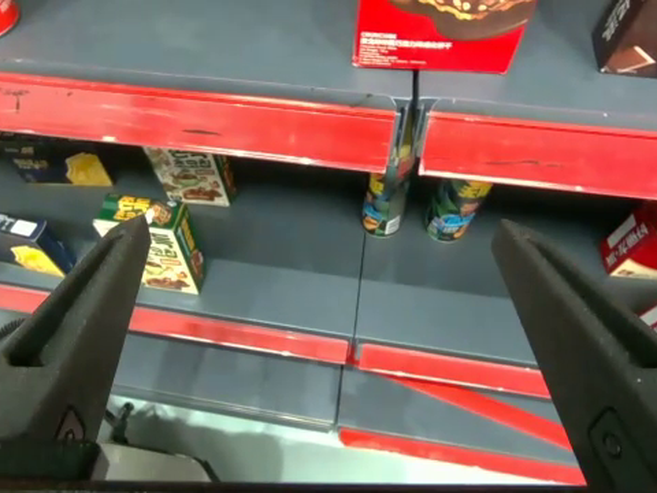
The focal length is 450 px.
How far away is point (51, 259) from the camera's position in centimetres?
62.3

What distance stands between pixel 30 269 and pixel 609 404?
784mm

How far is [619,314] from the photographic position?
9.2 centimetres

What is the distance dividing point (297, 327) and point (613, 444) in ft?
1.90

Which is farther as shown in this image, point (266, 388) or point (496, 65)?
point (266, 388)

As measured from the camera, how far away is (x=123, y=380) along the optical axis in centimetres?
100.8

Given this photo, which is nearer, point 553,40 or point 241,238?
point 553,40

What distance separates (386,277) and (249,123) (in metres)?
0.45

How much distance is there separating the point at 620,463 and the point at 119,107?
1.033ft

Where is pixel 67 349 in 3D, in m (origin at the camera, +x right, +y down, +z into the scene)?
(-0.046, 0.018, 0.075)

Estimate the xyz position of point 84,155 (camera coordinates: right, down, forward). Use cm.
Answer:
(-40.1, -14.9, 70.6)

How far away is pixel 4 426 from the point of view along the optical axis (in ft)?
0.20

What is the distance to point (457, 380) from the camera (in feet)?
2.25

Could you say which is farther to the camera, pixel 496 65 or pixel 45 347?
pixel 496 65

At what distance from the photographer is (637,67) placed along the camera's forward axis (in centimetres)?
30.2

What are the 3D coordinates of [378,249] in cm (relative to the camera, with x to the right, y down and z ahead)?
(7.7, 0.5, 72.5)

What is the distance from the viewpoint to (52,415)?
0.07m

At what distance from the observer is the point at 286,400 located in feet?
3.31

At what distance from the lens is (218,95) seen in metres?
0.29

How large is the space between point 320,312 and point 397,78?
16.74 inches

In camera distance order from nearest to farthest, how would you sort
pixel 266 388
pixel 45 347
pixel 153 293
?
pixel 45 347 → pixel 153 293 → pixel 266 388

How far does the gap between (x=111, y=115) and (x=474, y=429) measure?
3.176 feet

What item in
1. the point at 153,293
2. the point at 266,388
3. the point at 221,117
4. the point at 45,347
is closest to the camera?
the point at 45,347
